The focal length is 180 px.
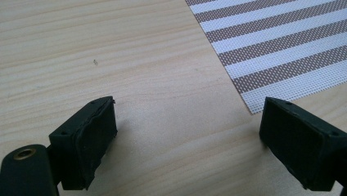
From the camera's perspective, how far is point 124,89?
0.378ft

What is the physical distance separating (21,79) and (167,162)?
11.3 cm

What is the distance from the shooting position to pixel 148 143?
0.10 meters

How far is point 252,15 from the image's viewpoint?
0.15m

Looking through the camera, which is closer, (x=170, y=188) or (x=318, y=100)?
(x=170, y=188)

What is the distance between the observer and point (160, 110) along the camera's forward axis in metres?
0.11

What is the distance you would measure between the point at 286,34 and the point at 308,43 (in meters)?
0.02

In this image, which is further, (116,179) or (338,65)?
(338,65)

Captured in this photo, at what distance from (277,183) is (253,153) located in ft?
0.06

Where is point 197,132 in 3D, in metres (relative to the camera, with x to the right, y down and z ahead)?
(0.014, 0.020, 0.102)

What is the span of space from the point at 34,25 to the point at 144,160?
0.14 m

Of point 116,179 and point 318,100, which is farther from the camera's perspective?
point 318,100

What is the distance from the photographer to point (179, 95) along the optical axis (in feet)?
0.37

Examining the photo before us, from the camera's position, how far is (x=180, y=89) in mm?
115

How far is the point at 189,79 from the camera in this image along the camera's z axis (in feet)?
0.39

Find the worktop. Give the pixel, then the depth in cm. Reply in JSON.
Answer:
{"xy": [123, 61], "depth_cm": 12.5}

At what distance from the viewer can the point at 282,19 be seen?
0.478 ft

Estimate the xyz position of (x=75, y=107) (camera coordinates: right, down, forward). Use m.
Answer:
(-0.061, 0.006, 0.109)
